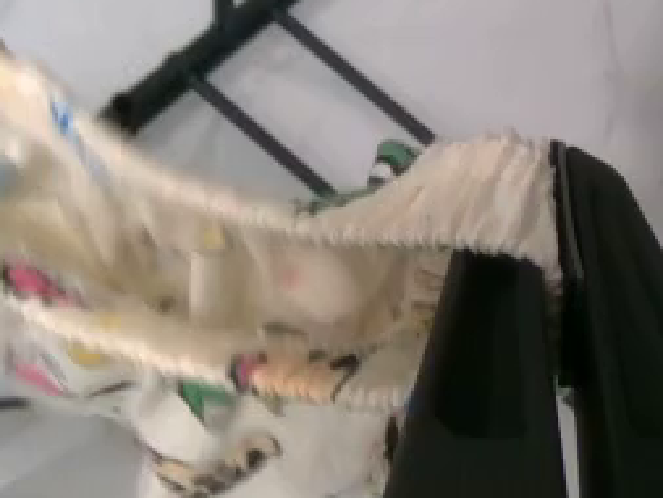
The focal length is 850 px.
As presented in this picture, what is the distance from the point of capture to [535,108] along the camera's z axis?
3.628ft

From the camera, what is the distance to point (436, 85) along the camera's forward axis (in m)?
1.103

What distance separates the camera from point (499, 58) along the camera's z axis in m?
1.128

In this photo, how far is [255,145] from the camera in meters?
1.043

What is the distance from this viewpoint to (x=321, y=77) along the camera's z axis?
108.7 centimetres

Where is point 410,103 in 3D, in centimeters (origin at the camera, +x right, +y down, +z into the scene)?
(10.3, -18.8, 108.9)

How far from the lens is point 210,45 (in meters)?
1.048

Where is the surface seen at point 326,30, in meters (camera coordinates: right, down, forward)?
(-0.005, -0.287, 1.114)

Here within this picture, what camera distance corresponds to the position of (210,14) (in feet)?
3.611

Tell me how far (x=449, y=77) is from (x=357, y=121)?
0.145 meters

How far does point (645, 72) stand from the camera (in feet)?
3.760

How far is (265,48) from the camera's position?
1092 millimetres

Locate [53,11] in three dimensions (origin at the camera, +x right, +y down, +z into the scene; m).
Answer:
(-0.333, -0.290, 1.082)
